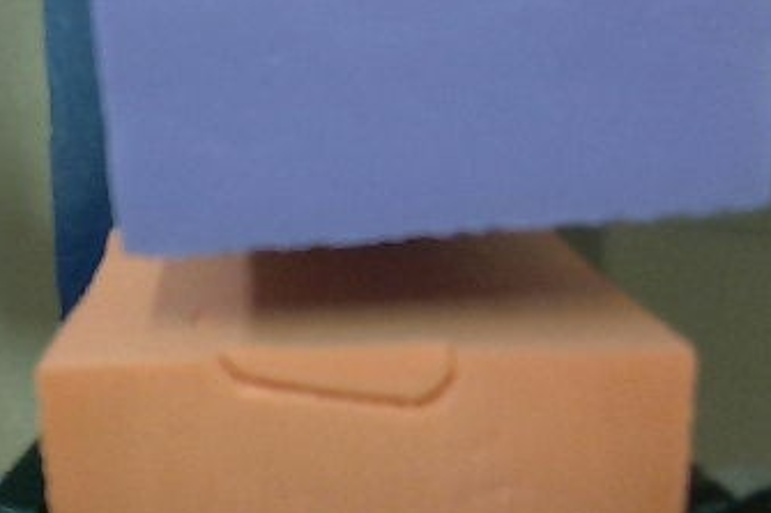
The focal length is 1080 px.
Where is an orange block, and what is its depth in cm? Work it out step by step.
Pixel: (387, 468)
Edges: (44, 463), (686, 463)
Size in the image = 686 - 44 = 642 px
True size ≈ 6.1 cm
Depth = focal length · true size / size in the image = 1080 · 6.1 / 642 = 10.3 cm
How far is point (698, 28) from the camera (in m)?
0.091
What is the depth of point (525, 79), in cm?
9.1
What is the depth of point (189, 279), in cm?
12.2
